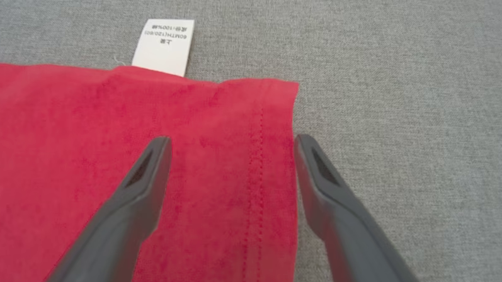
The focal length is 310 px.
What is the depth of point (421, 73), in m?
0.172
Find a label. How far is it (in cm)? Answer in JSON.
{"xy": [164, 46], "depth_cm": 16.4}
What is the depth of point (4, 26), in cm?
16.8
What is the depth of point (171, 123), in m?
0.151
